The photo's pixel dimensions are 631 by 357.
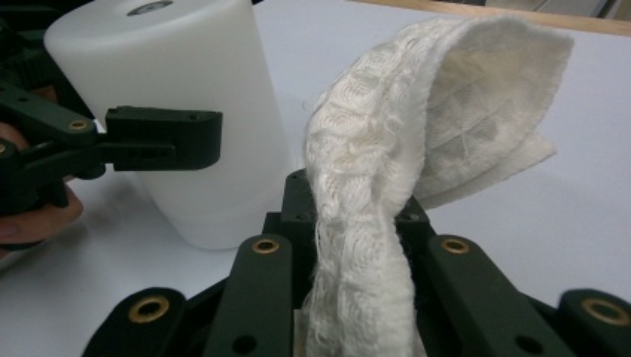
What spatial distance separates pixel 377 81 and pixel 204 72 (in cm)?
7.1

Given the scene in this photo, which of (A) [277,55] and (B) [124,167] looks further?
(A) [277,55]

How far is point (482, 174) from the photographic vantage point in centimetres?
13.0

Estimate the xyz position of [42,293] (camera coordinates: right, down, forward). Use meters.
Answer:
(-0.157, 0.067, 0.186)

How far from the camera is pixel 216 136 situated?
130mm

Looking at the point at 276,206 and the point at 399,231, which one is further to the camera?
the point at 276,206

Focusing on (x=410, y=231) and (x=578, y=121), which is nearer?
(x=410, y=231)

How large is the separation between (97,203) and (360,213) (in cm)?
23.5

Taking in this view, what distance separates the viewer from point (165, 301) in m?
0.057

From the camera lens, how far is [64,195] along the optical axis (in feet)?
0.442

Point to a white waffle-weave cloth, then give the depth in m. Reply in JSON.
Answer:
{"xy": [415, 127], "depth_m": 0.077}

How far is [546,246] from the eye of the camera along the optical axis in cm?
16.2

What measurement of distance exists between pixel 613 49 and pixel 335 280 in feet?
1.159

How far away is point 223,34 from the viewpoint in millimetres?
122

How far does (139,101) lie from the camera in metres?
0.123

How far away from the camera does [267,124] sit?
0.526 ft

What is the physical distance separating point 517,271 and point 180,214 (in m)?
0.170

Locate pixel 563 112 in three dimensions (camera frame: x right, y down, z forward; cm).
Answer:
(17.9, -4.7, 23.1)
